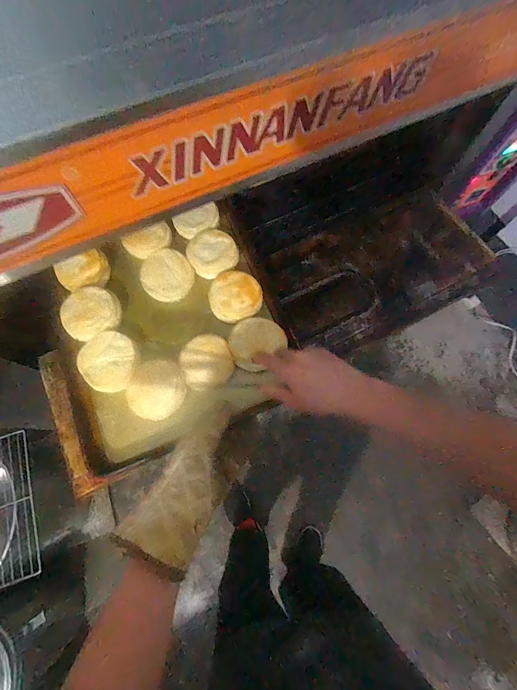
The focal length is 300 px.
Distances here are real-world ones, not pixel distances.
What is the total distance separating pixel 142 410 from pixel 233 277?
28.9cm

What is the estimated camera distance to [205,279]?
0.612m

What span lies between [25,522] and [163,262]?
34.93 inches

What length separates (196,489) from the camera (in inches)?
16.58

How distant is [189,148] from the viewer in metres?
0.285

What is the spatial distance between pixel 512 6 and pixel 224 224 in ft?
1.654

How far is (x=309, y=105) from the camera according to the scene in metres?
0.306

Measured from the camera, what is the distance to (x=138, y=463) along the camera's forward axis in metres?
0.536

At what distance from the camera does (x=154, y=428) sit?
1.812 ft

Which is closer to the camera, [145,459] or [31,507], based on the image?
[145,459]

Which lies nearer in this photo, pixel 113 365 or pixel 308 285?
pixel 113 365

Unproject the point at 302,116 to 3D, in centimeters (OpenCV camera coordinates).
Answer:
(4.6, -23.8, 31.5)

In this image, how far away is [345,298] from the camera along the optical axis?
0.626 metres

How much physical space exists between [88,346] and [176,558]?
37.1 cm

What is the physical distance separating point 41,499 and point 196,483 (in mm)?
805

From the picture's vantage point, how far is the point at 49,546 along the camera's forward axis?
0.885 metres

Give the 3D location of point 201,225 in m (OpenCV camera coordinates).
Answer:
(-0.121, -0.251, 0.632)

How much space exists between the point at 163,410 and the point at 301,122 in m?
0.446

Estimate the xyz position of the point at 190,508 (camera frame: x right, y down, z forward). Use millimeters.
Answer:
(-92, 220, 407)

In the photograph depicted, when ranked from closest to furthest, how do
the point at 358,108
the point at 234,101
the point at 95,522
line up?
the point at 234,101 < the point at 358,108 < the point at 95,522

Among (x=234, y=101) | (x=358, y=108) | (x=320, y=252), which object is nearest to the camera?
(x=234, y=101)

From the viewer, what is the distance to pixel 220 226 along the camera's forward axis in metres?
0.661

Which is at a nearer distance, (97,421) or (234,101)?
(234,101)
